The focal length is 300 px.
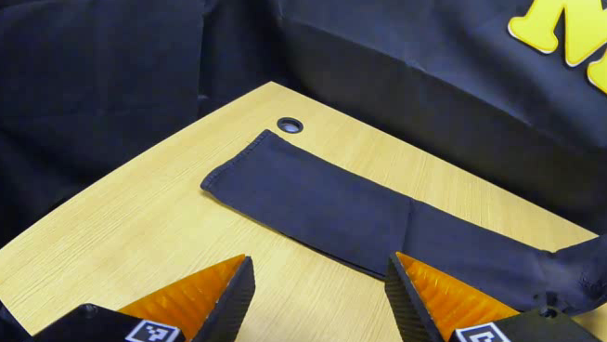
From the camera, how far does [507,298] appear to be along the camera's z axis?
33.2 centimetres

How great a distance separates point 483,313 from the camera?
0.278ft

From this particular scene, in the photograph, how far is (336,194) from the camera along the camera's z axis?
44.4 cm

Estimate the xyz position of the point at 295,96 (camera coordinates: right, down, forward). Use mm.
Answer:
(-21, -205, 698)

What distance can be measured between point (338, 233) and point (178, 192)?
0.23 meters

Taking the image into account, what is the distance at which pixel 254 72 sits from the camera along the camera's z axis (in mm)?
773

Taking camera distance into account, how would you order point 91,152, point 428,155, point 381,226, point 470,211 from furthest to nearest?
point 91,152
point 428,155
point 470,211
point 381,226

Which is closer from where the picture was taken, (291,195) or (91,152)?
(291,195)

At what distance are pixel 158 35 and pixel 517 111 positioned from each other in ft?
2.95

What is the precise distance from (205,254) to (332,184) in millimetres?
227

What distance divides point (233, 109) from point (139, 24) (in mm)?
391

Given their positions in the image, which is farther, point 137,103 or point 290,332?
point 137,103

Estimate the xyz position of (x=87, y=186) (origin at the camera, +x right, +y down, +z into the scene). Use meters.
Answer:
(-0.690, 0.074, 0.767)

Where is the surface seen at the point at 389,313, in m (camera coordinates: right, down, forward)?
(0.098, 0.198, 0.310)

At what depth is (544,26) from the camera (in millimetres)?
374

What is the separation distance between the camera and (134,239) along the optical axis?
1.013 ft

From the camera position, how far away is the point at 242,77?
0.80 metres

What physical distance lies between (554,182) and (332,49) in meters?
0.66

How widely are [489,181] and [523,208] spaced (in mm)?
118

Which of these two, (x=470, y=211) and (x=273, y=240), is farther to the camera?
(x=470, y=211)

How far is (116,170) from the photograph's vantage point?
37.8 centimetres

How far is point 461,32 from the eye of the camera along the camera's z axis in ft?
1.54

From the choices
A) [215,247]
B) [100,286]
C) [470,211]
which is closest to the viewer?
[100,286]
